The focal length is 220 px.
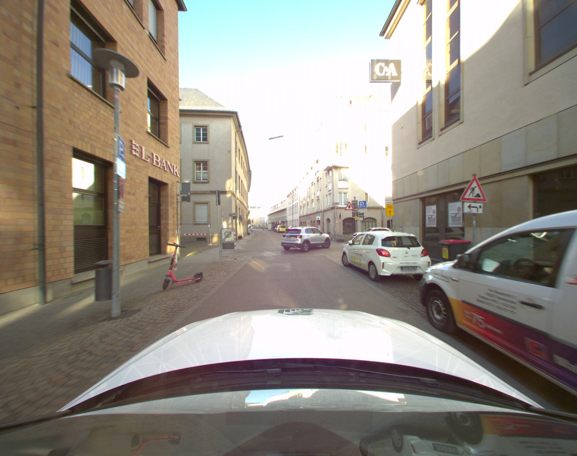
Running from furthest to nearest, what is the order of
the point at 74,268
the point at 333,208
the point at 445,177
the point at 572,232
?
1. the point at 333,208
2. the point at 445,177
3. the point at 74,268
4. the point at 572,232

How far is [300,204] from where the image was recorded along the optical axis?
43.7m

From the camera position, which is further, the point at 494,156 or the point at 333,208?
the point at 333,208

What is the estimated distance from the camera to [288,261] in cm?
963

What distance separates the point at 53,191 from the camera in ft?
15.8

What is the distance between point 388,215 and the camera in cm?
1138

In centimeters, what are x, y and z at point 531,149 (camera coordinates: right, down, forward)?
(566, -182, 512)

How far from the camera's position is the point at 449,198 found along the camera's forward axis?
319 inches

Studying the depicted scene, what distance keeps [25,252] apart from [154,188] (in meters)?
5.88

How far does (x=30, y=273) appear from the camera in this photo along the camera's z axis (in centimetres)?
441

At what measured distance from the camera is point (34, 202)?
4.45 metres

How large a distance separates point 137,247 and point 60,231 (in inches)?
107

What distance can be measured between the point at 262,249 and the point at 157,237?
6.66 m

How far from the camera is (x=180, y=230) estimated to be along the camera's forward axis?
35.6ft

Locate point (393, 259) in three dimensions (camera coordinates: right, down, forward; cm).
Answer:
(285, 90, 607)

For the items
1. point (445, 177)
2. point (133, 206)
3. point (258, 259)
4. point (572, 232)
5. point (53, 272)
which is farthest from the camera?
point (258, 259)

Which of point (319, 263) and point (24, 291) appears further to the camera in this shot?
point (319, 263)

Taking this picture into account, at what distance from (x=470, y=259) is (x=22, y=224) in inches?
304

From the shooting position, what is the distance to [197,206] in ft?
72.8

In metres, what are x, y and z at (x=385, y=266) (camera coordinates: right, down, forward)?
(2.61, 1.10, 6.06)

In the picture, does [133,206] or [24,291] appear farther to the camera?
[133,206]

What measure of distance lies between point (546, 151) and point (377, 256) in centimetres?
430

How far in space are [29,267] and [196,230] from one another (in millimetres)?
18213
